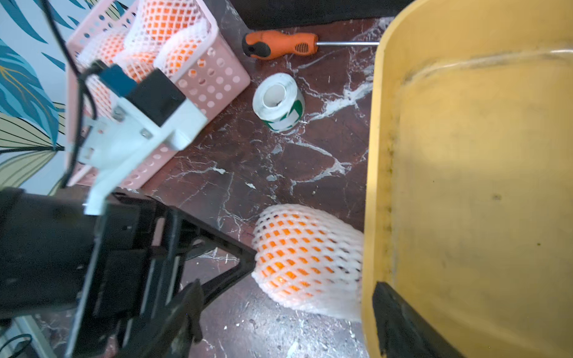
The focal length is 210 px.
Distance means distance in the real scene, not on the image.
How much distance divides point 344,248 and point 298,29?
0.257 meters

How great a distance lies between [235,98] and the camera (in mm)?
285

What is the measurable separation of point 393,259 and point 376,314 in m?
0.088

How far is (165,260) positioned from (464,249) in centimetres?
19.6

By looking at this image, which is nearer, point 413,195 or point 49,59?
point 413,195

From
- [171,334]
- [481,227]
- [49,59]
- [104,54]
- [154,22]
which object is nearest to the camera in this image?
[171,334]

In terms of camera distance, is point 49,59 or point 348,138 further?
point 49,59

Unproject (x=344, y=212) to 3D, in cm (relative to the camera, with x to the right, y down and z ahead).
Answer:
(5.3, 2.8, 19.6)

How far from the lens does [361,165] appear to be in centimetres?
19.9

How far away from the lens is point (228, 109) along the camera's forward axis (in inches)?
11.36

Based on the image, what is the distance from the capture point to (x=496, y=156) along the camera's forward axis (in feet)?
0.516

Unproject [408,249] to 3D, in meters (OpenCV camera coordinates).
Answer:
(0.096, 0.051, 0.167)

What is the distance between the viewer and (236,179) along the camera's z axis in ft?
0.836

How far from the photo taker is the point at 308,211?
17.4 centimetres

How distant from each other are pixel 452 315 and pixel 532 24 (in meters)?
0.202

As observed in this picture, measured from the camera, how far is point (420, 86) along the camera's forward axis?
19.1cm

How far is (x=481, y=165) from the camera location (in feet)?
0.524

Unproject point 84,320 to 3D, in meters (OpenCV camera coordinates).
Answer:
(-0.088, 0.058, 0.093)

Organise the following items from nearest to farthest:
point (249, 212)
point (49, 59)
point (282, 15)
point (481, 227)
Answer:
point (481, 227) → point (249, 212) → point (282, 15) → point (49, 59)

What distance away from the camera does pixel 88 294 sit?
0.309 ft

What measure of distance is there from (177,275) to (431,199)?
18.6 centimetres

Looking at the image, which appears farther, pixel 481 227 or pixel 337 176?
pixel 337 176

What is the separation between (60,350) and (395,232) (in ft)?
1.576
